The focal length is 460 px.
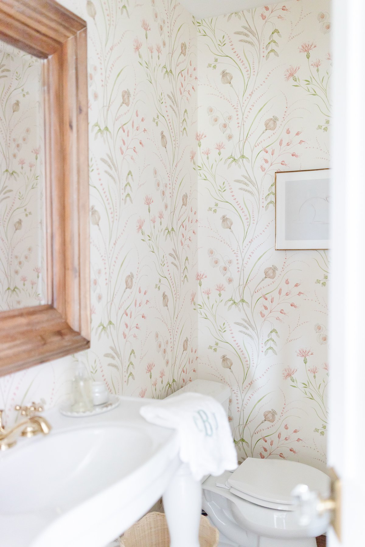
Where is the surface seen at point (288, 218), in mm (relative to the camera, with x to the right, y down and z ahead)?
(500, -258, 2180)

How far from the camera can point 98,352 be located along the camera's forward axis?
5.07ft

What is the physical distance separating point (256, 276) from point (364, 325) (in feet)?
5.81

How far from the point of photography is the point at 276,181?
2.20m

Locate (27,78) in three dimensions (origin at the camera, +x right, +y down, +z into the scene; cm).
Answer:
(-41, -52, 123)

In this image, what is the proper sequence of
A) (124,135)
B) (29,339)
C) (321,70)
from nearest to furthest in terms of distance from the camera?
(29,339) < (124,135) < (321,70)

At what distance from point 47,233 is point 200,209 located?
120 centimetres

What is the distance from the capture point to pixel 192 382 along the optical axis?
2.27m

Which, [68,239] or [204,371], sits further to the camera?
[204,371]

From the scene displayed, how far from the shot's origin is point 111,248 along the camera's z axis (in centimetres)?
161

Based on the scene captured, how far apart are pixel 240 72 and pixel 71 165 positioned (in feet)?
4.23

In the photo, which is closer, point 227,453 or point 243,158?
point 227,453

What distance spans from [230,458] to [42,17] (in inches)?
49.3

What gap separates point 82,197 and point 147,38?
857 mm

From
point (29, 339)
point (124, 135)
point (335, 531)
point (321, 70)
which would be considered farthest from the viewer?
point (321, 70)

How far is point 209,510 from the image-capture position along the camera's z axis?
1966 mm

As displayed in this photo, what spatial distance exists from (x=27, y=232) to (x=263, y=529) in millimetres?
1355

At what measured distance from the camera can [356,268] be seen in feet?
1.74

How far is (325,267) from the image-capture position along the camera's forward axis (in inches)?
84.6

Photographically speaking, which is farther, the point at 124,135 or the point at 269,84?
the point at 269,84

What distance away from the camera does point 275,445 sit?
227 centimetres

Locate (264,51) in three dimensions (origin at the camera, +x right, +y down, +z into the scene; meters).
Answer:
(0.39, -1.07, 2.22)

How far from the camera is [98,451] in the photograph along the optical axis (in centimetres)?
115
